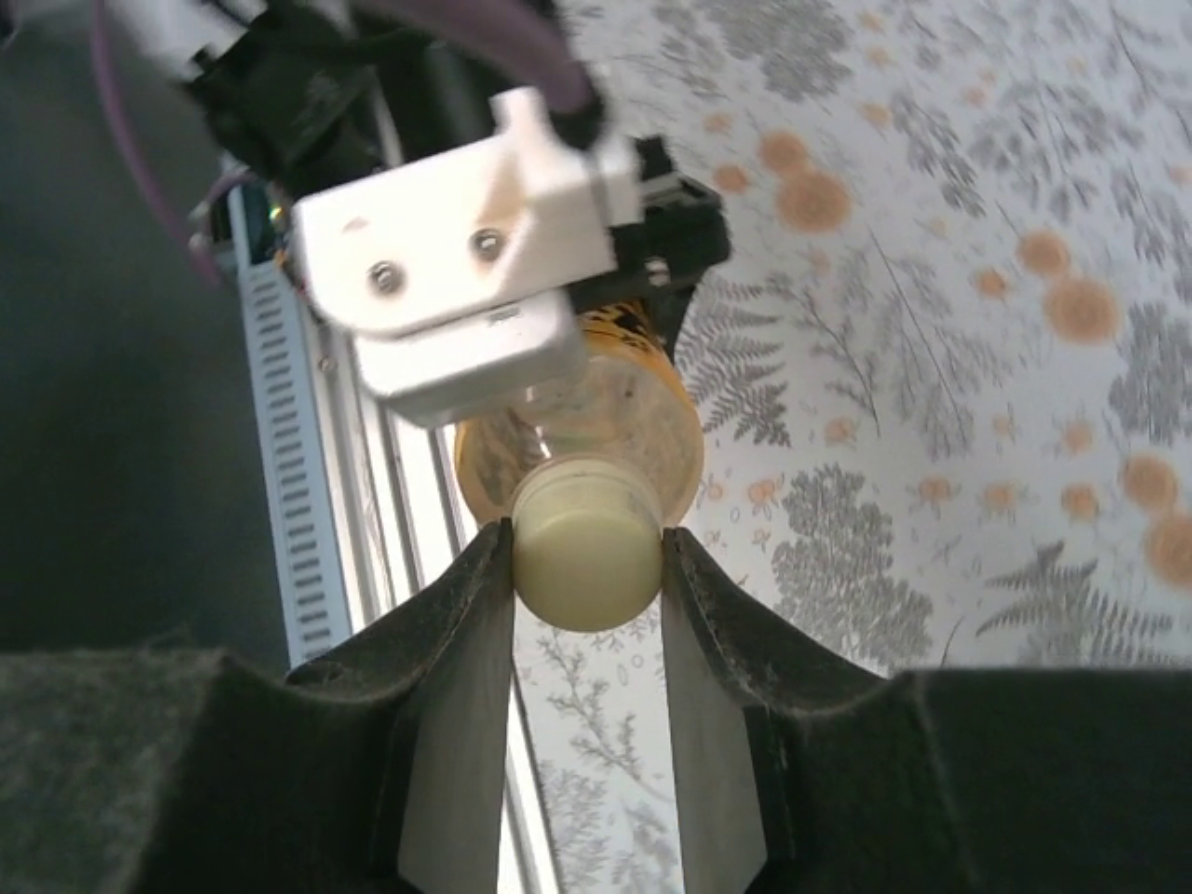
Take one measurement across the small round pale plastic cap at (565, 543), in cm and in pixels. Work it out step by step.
Actual span ≈ 2.7 cm
Edge pixels: (513, 543), (660, 543)
Apparent span = 660 − 513 = 147 px
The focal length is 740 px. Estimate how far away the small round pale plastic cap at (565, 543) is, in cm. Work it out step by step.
Depth = focal length × actual span ÷ apparent span = 740 × 2.7 ÷ 147 = 13.6 cm
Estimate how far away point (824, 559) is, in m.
0.42
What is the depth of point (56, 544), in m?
0.48
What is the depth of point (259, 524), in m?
0.46
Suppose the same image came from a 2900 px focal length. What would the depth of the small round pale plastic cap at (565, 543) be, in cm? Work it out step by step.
Depth = focal length × actual span ÷ apparent span = 2900 × 2.7 ÷ 147 = 53.3 cm
